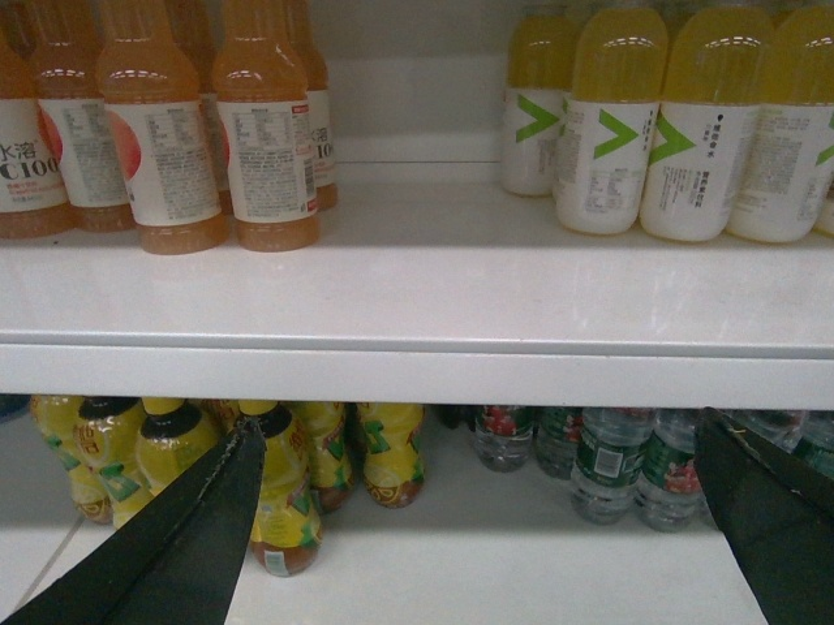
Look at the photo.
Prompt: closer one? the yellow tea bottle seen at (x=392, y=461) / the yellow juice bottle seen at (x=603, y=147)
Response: The yellow juice bottle.

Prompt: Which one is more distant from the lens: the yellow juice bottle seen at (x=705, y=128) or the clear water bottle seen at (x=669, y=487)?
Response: The clear water bottle.

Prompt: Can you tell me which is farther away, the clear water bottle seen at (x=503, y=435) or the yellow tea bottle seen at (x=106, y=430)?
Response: The clear water bottle.

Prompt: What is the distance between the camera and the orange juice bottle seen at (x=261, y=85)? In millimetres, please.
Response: Approximately 341 mm.

